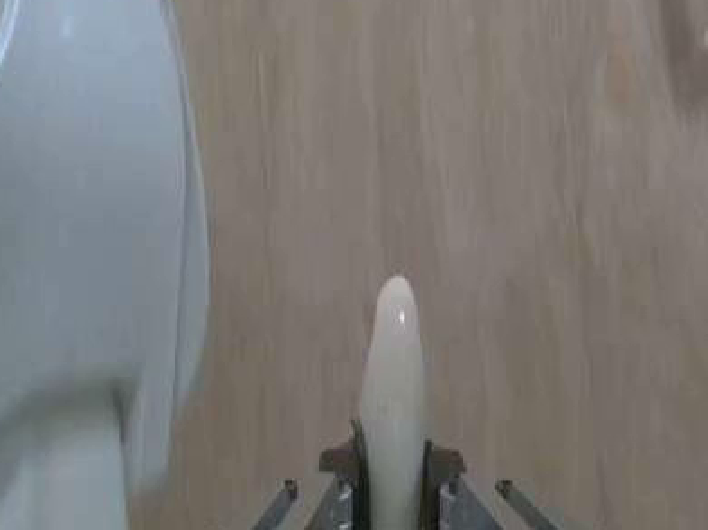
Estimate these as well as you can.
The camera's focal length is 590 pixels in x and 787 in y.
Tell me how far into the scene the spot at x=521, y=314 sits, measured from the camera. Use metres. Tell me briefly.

0.509 meters or so.

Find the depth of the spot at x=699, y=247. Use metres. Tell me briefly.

Maybe 0.458 meters.

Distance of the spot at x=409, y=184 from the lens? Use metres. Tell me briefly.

I'd estimate 0.552 meters.

